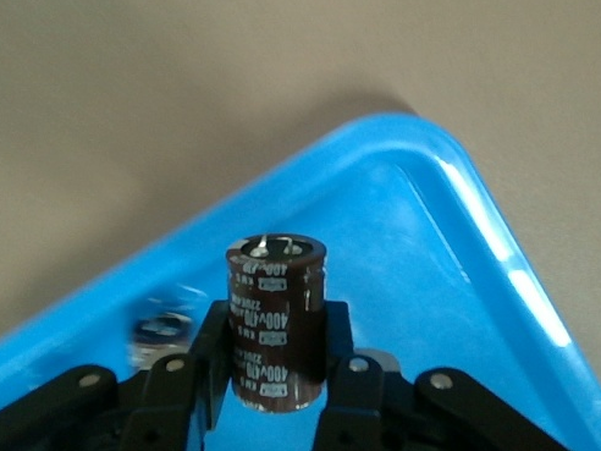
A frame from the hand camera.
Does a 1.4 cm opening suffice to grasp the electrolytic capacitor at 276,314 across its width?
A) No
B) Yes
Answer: A
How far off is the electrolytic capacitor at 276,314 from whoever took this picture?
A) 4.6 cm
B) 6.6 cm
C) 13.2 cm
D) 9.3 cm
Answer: C
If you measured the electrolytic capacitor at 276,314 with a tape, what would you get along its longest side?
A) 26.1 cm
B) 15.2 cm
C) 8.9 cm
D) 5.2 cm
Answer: D
